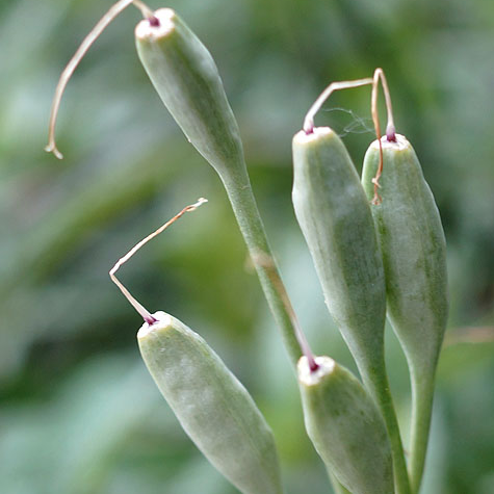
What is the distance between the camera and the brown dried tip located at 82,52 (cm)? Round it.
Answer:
That's 13 cm.
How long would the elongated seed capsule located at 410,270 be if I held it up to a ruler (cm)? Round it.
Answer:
It's about 3 cm long.
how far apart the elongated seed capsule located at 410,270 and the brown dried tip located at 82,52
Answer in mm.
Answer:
roughly 34 mm
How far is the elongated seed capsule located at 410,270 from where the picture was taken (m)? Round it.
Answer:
The depth is 0.14 m.
